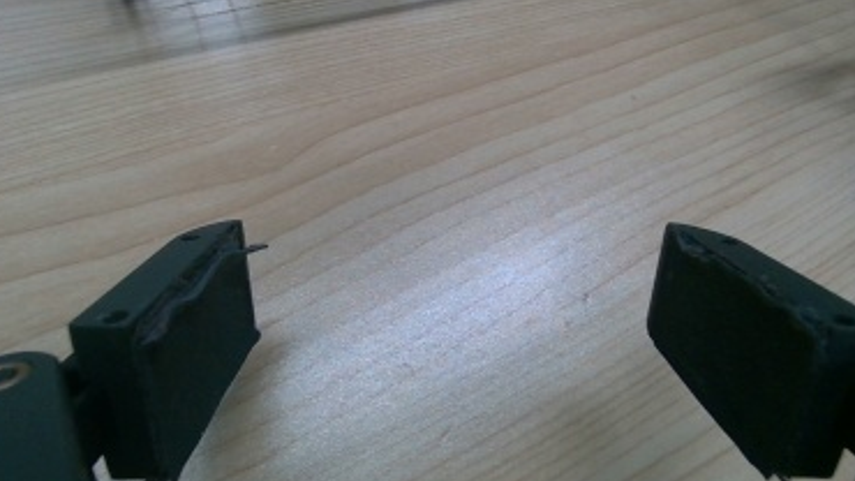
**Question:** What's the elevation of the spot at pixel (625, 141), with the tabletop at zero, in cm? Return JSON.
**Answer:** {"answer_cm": 0.0}

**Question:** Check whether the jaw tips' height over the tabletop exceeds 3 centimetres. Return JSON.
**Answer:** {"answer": false}

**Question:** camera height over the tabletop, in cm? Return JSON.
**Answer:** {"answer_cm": 11.0}

